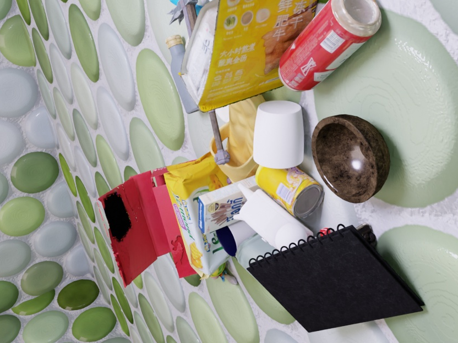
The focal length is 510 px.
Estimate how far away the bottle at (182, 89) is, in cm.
105.6
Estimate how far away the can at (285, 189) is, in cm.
84.1
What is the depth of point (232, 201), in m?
0.92
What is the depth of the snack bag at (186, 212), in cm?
104.3
